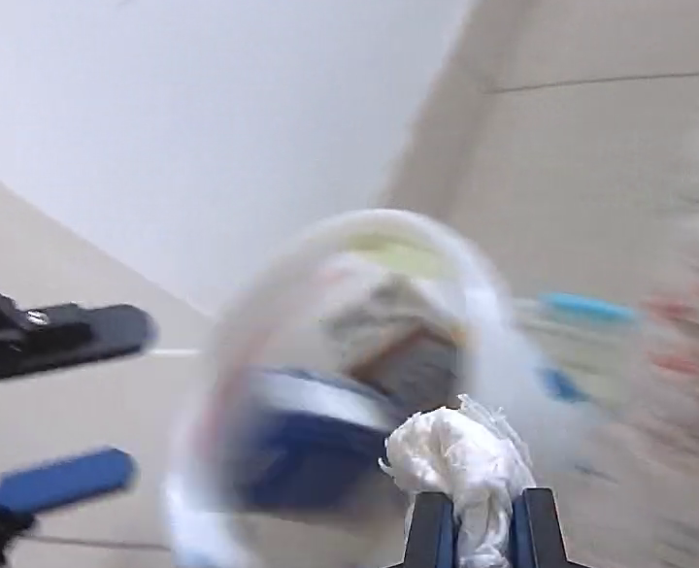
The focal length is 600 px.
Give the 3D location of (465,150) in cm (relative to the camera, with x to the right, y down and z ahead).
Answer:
(14.5, -17.2, 80.2)

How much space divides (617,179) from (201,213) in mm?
422

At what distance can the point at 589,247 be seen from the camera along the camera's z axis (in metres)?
0.618

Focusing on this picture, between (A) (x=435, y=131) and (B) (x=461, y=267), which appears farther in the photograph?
(A) (x=435, y=131)

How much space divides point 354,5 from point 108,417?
505 millimetres

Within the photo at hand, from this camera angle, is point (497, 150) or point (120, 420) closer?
point (120, 420)

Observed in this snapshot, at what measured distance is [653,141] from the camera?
61.8 centimetres

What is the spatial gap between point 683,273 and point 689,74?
0.571 meters

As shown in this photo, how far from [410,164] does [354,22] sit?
17.9 cm

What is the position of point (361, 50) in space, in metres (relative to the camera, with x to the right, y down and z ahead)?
(0.006, -0.261, 0.691)

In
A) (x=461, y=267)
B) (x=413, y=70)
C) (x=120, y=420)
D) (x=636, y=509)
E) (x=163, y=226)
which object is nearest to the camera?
(x=636, y=509)

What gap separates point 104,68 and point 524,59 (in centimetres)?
56.1

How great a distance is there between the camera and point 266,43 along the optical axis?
61.6 centimetres

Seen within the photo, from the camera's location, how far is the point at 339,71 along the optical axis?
0.676 m

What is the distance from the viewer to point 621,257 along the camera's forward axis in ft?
1.923

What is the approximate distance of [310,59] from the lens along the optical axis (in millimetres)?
650

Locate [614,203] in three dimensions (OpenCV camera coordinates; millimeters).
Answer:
(270, -86, 620)

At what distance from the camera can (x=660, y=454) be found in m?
0.160

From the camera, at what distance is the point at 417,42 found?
742mm

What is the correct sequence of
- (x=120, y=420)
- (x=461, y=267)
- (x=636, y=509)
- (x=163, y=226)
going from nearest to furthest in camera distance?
(x=636, y=509) → (x=461, y=267) → (x=120, y=420) → (x=163, y=226)

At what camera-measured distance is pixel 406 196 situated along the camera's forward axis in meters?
0.742

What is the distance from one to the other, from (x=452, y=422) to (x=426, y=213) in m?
0.655

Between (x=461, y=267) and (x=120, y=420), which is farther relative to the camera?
(x=120, y=420)
